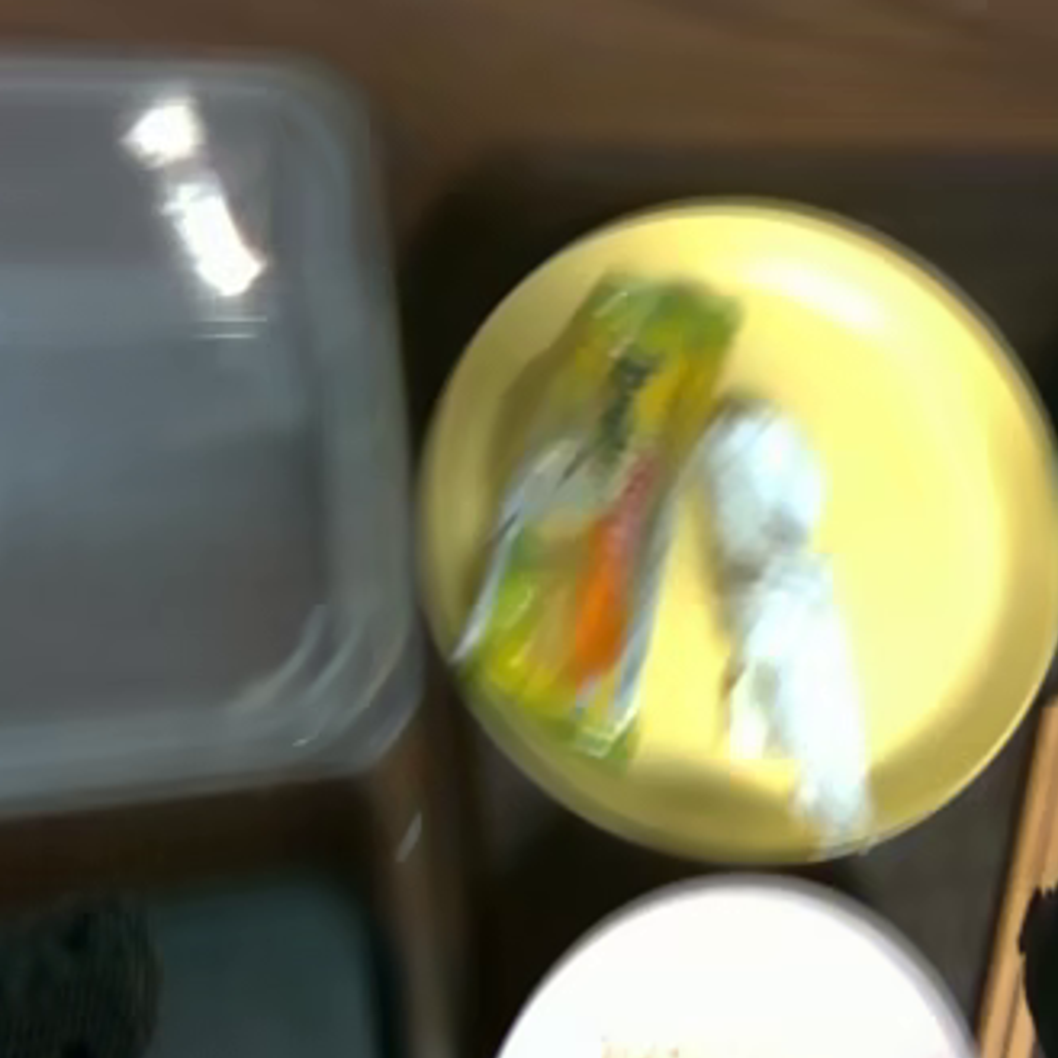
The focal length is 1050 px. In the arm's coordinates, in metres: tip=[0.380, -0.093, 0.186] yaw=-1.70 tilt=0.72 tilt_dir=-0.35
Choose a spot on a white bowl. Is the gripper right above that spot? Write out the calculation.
White bowl: at (738, 963)
Going straight down, the gripper lands at: (443, 861)
Gap right in the picture ≈ 0.076 m
Gap up in the picture ≈ -0.024 m
Picture right, in the arm's axes = (cos(yaw), sin(yaw)) = (cos(-1.70), sin(-1.70)) = (-0.129, -0.992)
Picture up, in the arm's axes = (-sin(yaw), cos(yaw)) = (0.992, -0.129)
Move = gap right · picture right + gap up · picture up = 0.076 · (-0.129, -0.992) + (-0.024) · (0.992, -0.129) = (-0.034, -0.072) m
New position = tip + move = (0.380, -0.093) + (-0.034, -0.072) = (0.346, -0.165) m
Distance to move = √((-0.034)² + (-0.072)²) = 0.080 m
Lined up (within 0.02 m)? 0.080 ≥ 0.02, so no
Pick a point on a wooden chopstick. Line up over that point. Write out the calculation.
Wooden chopstick: at (1043, 840)
Going straight down, the gripper lands at: (443, 861)
Gap right in the picture ≈ 0.173 m
Gap up in the picture ≈ 0.006 m
Picture right, in the arm's axes = (cos(yaw), sin(yaw)) = (cos(-1.70), sin(-1.70)) = (-0.129, -0.992)
Picture up, in the arm's axes = (-sin(yaw), cos(yaw)) = (0.992, -0.129)
Move = gap right · picture right + gap up · picture up = 0.173 · (-0.129, -0.992) + 0.006 · (0.992, -0.129) = (-0.016, -0.172) m
New position = tip + move = (0.380, -0.093) + (-0.016, -0.172) = (0.364, -0.265) m
Distance to move = √((-0.016)² + (-0.172)²) = 0.173 m
Lined up before the move (within 0.02 m)? 0.173 ≥ 0.02, so no
